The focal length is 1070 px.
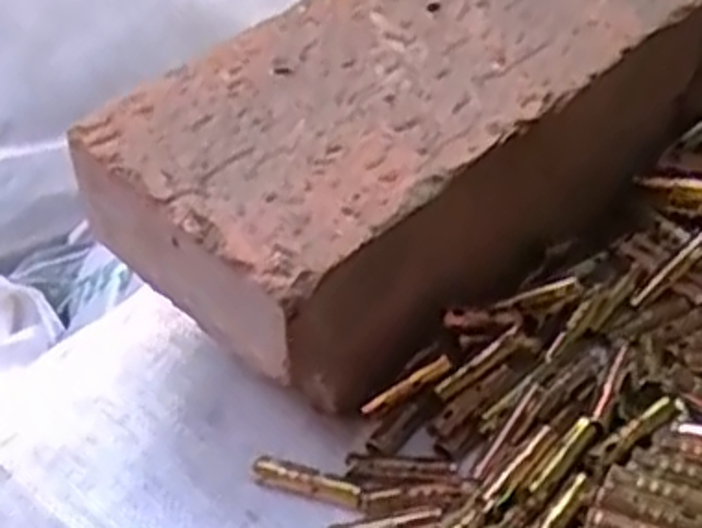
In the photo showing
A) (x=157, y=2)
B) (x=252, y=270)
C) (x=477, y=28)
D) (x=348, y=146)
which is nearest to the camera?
(x=252, y=270)

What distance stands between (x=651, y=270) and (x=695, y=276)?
0.063 ft

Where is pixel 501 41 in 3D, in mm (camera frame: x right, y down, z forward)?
(56, -83, 403)

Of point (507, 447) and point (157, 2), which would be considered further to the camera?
point (157, 2)

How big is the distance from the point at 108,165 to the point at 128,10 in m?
0.24

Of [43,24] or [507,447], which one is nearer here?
[507,447]

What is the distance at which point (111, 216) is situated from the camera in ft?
1.21

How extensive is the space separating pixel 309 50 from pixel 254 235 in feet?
0.33

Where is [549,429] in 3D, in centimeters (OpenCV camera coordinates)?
(7.0, 5.9, 38.5)

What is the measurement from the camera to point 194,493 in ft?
1.23

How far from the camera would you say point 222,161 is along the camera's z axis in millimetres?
351

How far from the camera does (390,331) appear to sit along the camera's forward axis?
393mm

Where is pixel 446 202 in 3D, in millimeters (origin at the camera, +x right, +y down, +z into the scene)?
(31, -20, 356)

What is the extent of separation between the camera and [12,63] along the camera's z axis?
0.53 meters

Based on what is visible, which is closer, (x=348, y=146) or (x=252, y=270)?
(x=252, y=270)

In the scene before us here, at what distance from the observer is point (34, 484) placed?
14.67 inches

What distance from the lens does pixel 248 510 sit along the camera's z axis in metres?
0.37

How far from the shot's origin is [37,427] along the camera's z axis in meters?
0.39

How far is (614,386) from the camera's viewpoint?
1.312ft

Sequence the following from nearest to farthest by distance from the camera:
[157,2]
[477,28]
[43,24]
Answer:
[477,28] → [43,24] → [157,2]

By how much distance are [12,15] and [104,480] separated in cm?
23.7

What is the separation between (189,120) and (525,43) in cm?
13.0

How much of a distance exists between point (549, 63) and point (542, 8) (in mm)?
36
